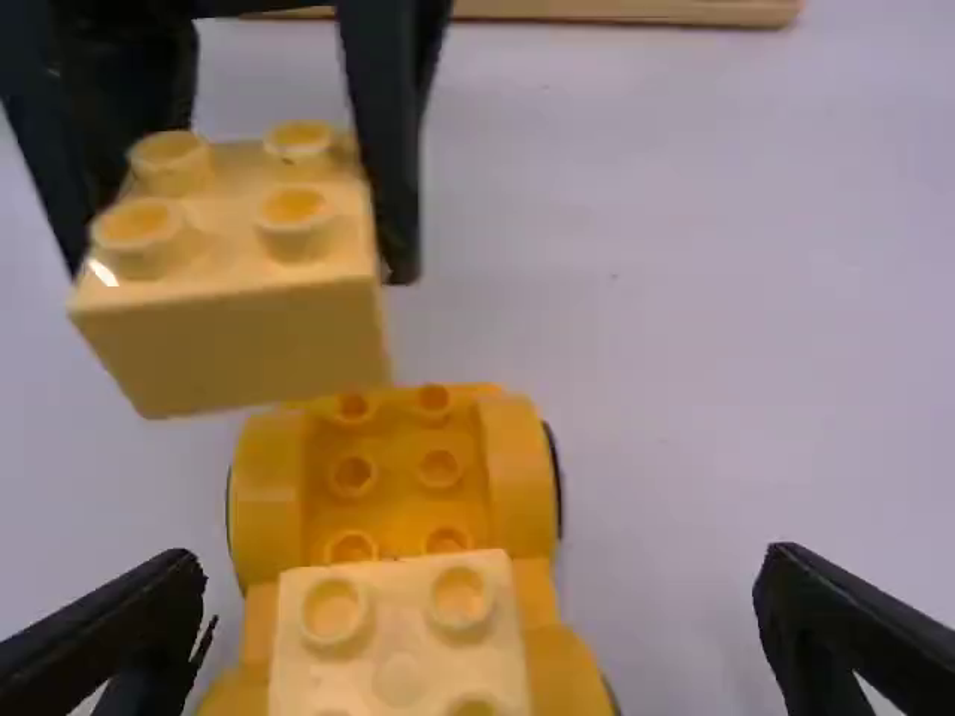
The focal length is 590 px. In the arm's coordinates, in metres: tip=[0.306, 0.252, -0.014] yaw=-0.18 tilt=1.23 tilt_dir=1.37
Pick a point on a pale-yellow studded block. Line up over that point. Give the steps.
Pale-yellow studded block: pixel (415, 634)
Spot straight below the gripper: (483, 579)
Gap right in the picture ≈ -0.010 m
Gap up in the picture ≈ -0.013 m
Picture right, in the arm's axes = (cos(yaw), sin(yaw)) = (cos(-0.18), sin(-0.18)) = (0.984, -0.179)
Picture up, in the arm's axes = (-sin(yaw), cos(yaw)) = (0.179, 0.984)
Move = gap right × picture right + gap up × picture up = -0.010 × (0.984, -0.179) + (-0.013) × (0.179, 0.984) = (-0.012, -0.011) m
Goal = tip + move = (0.306, 0.252) + (-0.012, -0.011) = (0.294, 0.241) m
Distance to move = √((-0.012)² + (-0.011)²) = 0.016 m
Lined up to begin with (within 0.02 m)? 0.016 < 0.02, so yes
